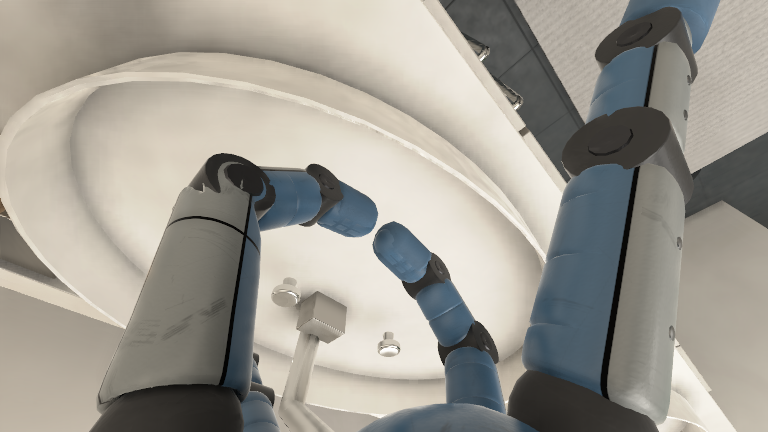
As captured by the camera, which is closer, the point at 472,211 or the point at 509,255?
the point at 472,211

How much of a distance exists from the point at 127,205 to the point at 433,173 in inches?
13.56

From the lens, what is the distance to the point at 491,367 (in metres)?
0.110

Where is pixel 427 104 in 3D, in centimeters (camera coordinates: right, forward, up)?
(4.2, 29.0, 10.7)

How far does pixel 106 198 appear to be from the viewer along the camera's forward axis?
32.9 cm

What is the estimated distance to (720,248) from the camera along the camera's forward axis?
1356mm

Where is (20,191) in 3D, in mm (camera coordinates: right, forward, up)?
(-305, 253, 21)

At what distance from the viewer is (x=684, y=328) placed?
1.293 m

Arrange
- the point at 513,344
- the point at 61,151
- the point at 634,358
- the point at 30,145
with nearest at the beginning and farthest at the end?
the point at 634,358, the point at 30,145, the point at 61,151, the point at 513,344

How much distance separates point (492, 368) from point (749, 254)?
75.35 inches

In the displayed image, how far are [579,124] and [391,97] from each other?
1.219m

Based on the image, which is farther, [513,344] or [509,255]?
[513,344]

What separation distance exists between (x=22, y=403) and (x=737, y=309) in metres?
2.124

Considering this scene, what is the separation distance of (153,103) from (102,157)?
90 mm

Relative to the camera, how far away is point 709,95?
112.3cm

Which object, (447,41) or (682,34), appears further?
(447,41)

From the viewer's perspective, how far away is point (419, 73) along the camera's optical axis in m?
0.273

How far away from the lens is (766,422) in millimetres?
1021

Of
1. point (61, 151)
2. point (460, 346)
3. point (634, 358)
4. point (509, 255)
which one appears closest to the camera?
point (634, 358)

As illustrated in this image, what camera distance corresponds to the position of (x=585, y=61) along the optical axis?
103.9cm

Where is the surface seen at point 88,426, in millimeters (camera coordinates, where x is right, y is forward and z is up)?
(-494, 504, -352)

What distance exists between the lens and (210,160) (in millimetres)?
68

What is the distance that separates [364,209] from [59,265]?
372 mm
